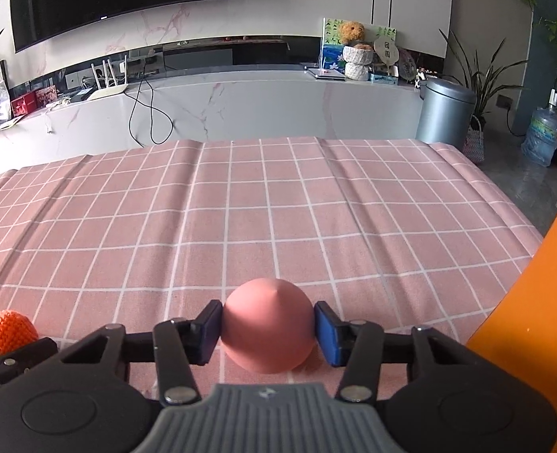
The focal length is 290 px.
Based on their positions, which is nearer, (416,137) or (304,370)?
(304,370)

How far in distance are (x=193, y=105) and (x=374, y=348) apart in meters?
1.33

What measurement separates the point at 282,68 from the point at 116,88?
0.82 m

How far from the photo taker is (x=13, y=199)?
29.7 centimetres

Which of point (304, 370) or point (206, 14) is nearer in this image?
point (304, 370)

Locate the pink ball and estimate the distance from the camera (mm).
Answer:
[267, 324], 115 mm

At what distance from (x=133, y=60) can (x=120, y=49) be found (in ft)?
0.40

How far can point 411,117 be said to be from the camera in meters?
1.32

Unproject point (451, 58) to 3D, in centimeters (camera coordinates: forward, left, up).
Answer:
(133.1, -101.6, 98.9)

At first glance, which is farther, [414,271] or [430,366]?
[414,271]

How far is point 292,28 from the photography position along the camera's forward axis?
1.24 m

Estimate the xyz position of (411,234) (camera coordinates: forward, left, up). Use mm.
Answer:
(251, -119, -6)

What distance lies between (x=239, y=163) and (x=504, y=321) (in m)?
0.30

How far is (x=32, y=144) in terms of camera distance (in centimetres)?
115.6

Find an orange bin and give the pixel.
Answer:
[546, 328]

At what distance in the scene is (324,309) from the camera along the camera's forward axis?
120mm

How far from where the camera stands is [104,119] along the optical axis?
1.17 m

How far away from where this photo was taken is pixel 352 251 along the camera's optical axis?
0.23m

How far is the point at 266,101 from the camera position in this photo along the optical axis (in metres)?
1.23
